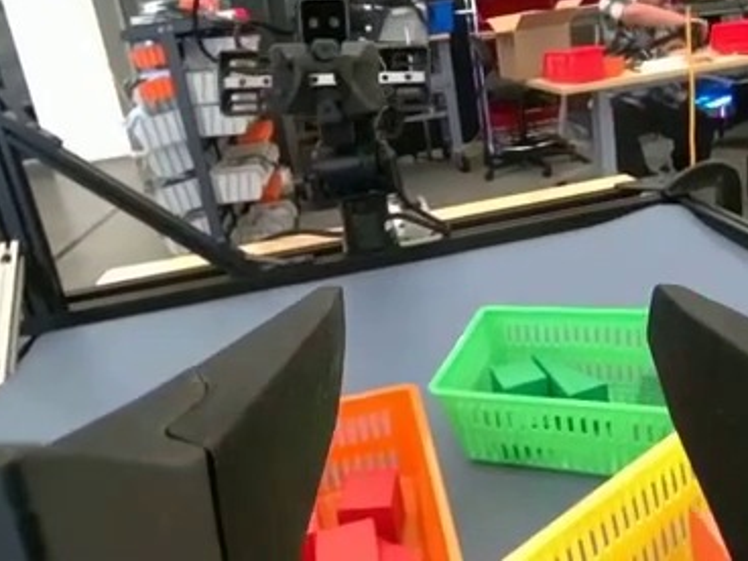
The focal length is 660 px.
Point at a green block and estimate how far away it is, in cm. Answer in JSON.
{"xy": [519, 379], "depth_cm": 41.9}
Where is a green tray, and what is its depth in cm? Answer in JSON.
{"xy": [586, 438], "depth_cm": 35.3}
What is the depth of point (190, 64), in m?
2.639
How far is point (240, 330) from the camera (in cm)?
62.8
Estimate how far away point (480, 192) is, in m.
3.595
